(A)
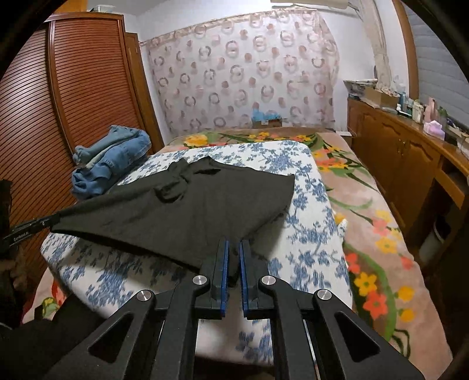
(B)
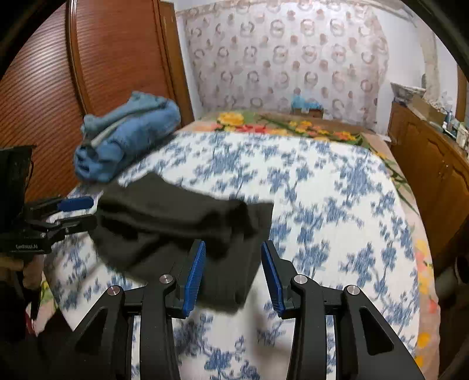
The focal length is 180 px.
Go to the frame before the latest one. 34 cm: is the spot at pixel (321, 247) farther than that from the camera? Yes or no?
no

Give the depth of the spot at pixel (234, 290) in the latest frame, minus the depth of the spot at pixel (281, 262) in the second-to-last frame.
-5.5 cm

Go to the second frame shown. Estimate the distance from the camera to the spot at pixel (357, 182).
24.2 cm

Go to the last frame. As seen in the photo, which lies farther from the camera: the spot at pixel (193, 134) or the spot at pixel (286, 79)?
the spot at pixel (286, 79)

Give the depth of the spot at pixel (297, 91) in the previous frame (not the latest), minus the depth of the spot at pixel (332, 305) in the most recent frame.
163.3 cm

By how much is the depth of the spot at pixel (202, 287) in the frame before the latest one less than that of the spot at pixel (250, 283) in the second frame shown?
8.4 cm

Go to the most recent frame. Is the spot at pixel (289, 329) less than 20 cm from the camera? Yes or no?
yes

